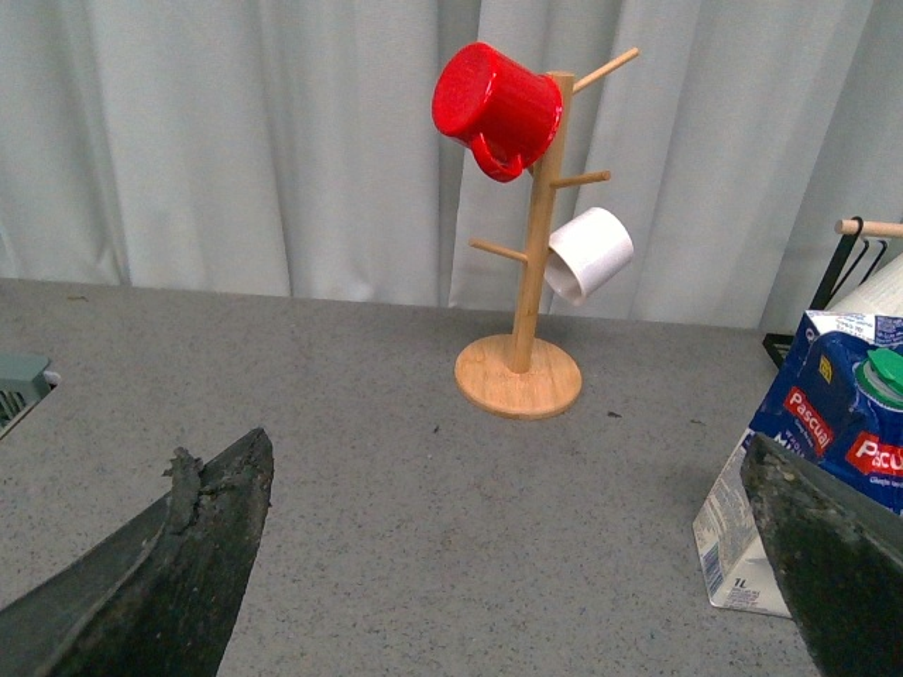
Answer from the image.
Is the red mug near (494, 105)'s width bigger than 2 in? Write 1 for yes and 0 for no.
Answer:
1
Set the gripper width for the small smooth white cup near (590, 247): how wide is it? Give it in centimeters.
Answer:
approximately 6.3 cm
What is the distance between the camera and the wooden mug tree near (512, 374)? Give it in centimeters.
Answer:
approximately 57.0 cm
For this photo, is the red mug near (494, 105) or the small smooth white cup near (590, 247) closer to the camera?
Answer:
the red mug
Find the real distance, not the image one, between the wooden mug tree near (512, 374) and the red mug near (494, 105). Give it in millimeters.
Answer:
approximately 274 mm
